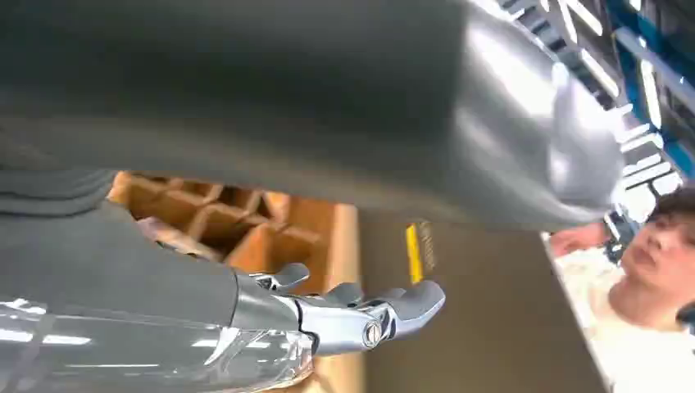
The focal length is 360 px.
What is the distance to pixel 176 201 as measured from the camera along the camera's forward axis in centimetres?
24.2

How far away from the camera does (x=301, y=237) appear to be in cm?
26.3

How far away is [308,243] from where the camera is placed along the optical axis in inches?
10.48

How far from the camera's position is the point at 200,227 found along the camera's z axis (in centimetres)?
24.4

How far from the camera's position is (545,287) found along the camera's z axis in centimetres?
27.9

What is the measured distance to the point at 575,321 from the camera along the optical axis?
25.3 centimetres

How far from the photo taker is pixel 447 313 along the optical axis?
349 mm
